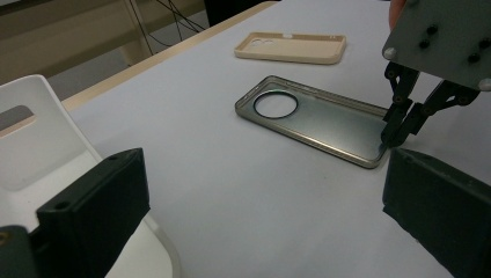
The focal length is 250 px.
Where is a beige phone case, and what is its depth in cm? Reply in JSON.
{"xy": [292, 46], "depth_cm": 41.2}
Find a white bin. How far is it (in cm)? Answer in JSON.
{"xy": [34, 133], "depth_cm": 25.6}
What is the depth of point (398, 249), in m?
0.17
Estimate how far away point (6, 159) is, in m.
0.25
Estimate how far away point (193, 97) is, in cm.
35.0
